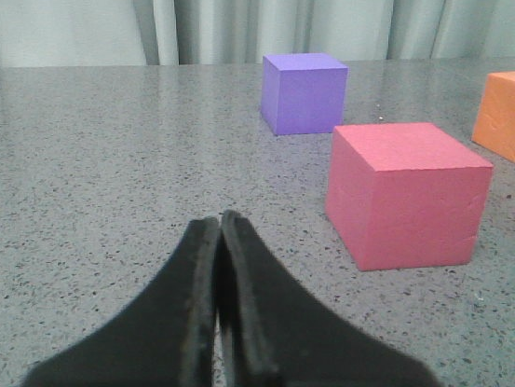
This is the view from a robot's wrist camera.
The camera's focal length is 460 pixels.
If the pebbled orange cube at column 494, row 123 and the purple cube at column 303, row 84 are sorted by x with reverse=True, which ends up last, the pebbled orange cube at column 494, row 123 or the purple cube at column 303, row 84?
the purple cube
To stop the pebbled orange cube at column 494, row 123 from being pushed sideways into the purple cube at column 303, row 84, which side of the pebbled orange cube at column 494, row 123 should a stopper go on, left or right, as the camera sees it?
left
